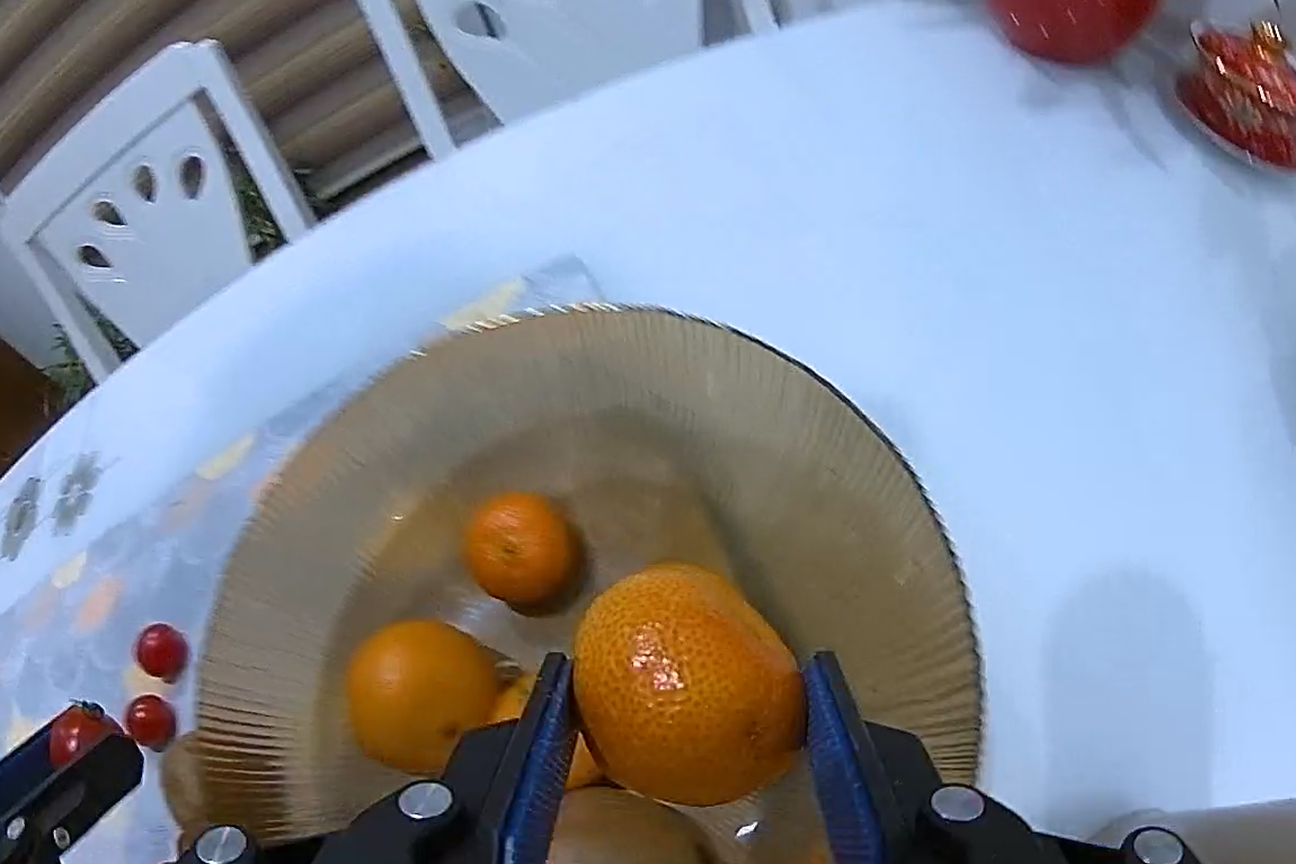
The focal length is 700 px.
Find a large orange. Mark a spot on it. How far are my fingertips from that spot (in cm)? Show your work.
Where the fingertips would meet: at (687, 697), depth ≈ 12.9 cm
Large orange: at (690, 696), depth ≈ 10.6 cm
Forward = object depth − fingertip depth = 10.6 − 12.9 = -2.3 cm
Right of the fingertips ≈ 0.0 cm
Down from the fingertips ≈ -0.7 cm
Straight-line distance = √(forward² + right² + down²) = √((-2.3)² + 0.0² + (-0.7)²) = 2.4 cm
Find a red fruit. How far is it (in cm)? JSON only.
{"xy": [158, 646], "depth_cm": 28.7}
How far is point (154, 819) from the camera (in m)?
0.266
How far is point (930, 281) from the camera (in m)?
0.318
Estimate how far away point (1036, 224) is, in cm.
32.2
